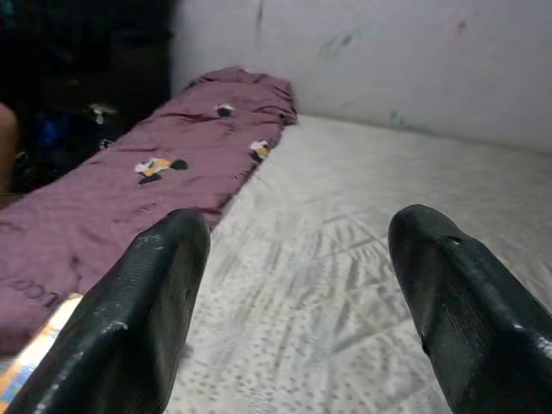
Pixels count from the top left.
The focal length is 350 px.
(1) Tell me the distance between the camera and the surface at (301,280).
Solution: 64.1 centimeters
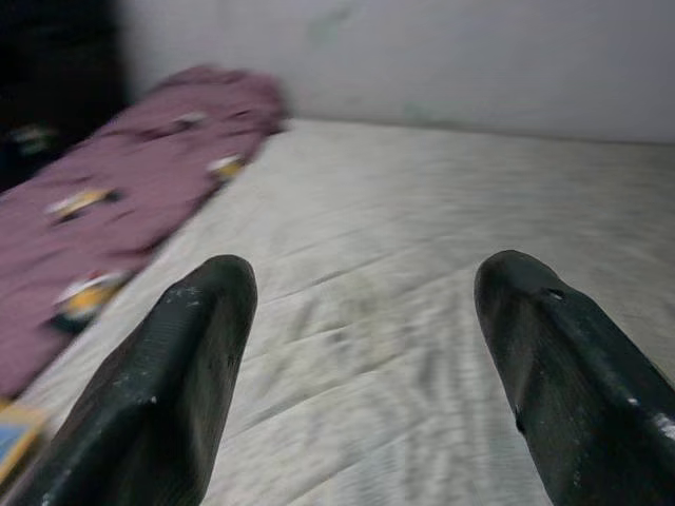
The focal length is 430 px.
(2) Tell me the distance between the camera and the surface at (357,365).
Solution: 55.8 centimeters
